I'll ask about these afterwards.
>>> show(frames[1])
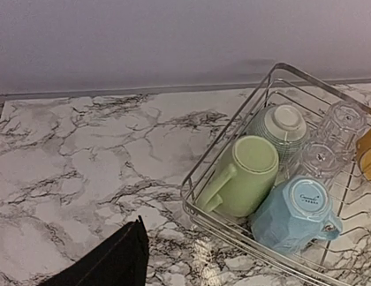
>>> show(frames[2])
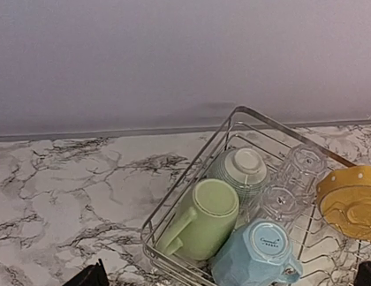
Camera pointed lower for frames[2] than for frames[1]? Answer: no
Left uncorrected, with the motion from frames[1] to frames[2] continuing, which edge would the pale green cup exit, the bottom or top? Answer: bottom
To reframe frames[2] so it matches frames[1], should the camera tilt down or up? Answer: down
